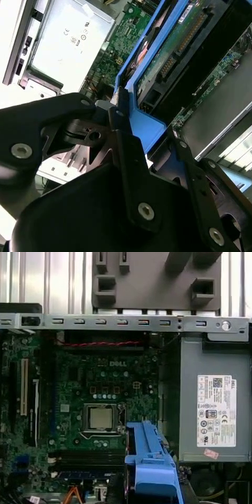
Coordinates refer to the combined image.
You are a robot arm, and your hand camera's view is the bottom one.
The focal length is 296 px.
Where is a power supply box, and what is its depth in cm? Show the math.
Location: (218, 408)
Edge pixels: (215, 322), (215, 460)
Apparent size = 460 - 322 = 138 px
Physical size ≈ 14.7 cm
Depth = focal length × physical size / apparent size = 296 × 14.7 / 138 = 31.5 cm
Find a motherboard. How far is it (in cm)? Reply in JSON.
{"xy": [94, 375], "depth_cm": 45.5}
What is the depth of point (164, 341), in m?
0.425
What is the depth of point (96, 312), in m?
0.473
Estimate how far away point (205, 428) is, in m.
0.317
